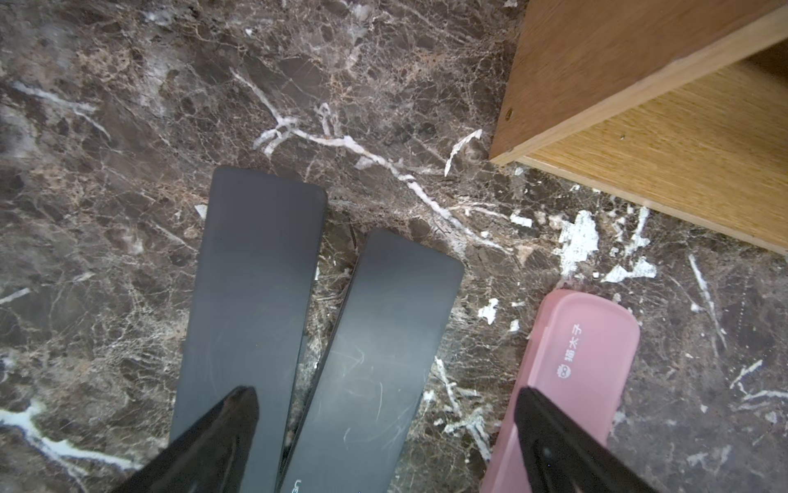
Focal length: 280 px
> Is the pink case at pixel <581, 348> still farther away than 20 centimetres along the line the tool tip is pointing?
Nope.
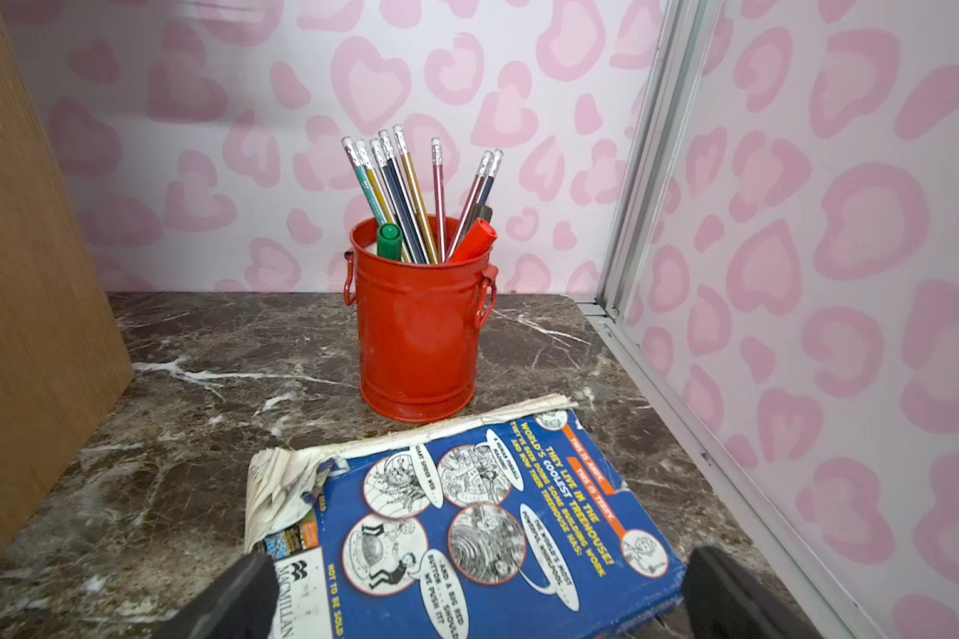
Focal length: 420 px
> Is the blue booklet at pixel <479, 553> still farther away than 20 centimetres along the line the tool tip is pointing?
Nope.
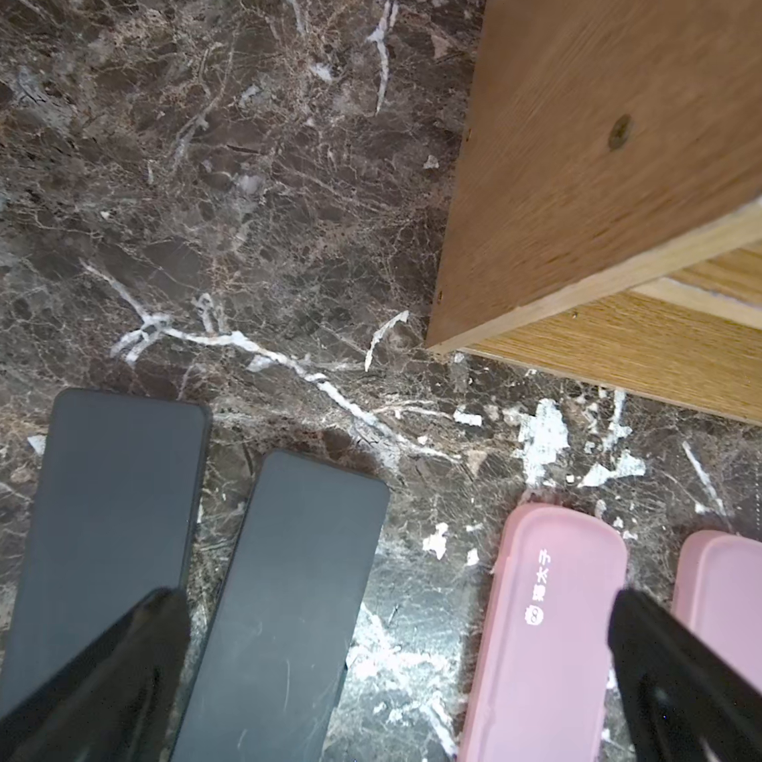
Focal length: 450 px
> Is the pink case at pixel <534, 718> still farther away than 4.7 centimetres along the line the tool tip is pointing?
Yep.
